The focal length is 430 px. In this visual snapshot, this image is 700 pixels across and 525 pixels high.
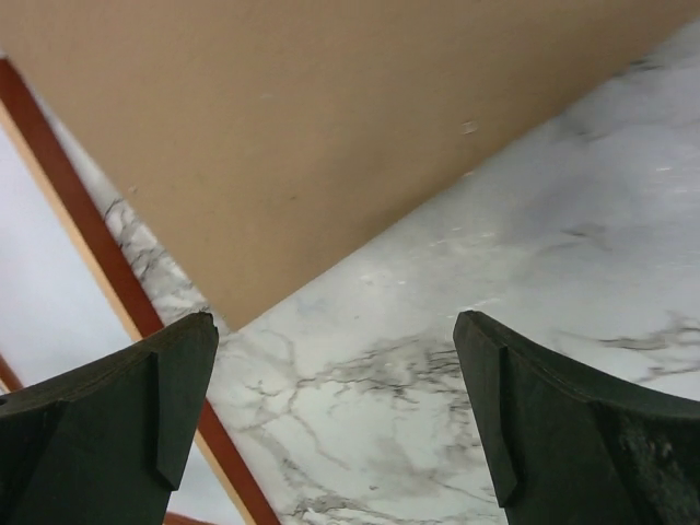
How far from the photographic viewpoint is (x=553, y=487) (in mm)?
81

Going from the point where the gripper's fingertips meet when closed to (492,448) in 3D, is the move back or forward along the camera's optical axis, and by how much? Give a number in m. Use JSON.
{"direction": "back", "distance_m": 0.033}

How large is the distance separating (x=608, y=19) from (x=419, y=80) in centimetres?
6.1

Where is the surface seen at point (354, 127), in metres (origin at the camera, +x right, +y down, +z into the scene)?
(0.001, -0.057, 0.179)

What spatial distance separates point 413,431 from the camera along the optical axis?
24.7cm

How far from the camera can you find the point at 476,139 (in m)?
0.160

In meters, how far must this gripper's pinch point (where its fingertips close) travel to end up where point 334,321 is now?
0.087

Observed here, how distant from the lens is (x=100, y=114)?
0.800 feet

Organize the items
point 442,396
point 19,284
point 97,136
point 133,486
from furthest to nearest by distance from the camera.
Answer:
point 19,284, point 97,136, point 442,396, point 133,486

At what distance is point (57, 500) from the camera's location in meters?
0.070

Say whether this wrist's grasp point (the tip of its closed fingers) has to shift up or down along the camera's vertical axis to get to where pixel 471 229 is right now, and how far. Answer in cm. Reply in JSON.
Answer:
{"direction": "up", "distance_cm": 3.4}

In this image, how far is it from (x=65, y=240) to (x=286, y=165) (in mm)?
223

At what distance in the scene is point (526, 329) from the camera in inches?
7.35

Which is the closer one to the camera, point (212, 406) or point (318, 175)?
point (318, 175)

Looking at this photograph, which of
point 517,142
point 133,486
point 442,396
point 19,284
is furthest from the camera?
point 19,284

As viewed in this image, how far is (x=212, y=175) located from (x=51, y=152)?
12.6cm

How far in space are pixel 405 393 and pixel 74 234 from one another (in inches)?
9.31

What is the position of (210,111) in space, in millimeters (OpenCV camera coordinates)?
(-69, -75, 208)

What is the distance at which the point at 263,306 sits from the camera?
0.255 meters

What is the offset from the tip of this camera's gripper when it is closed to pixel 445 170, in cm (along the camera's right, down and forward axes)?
(4.3, -5.7, 2.1)

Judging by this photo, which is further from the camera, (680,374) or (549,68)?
(680,374)

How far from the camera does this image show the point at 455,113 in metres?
0.159

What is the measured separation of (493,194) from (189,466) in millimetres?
386

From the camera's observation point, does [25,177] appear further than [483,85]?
Yes

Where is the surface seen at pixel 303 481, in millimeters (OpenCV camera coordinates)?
(-38, 165, 325)

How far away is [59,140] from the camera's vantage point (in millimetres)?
271

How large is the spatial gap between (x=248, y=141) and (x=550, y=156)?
0.134 meters
